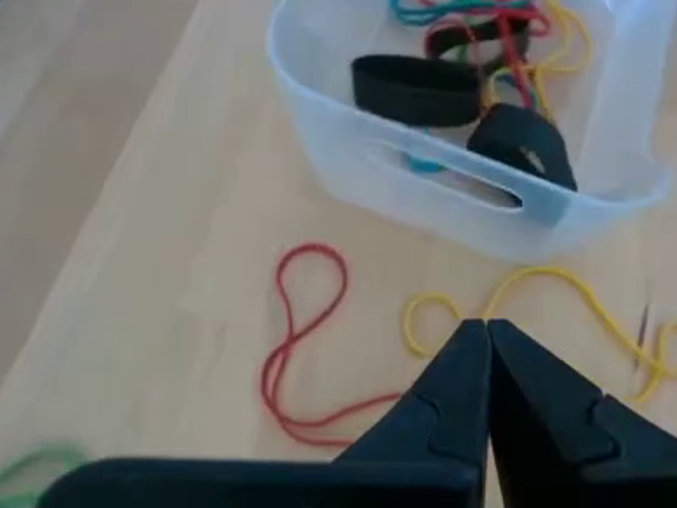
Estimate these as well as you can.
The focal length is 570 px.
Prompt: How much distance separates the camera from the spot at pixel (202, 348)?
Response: 23 centimeters.

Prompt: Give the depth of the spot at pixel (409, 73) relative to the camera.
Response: About 25 centimeters.

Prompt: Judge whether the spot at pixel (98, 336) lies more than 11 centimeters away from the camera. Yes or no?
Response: yes

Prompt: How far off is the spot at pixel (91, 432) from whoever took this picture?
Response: Estimated at 22 centimeters.

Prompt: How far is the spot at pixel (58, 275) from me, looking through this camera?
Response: About 24 centimeters from the camera.

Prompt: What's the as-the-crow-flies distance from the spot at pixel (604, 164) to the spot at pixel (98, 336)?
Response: About 24 centimeters.

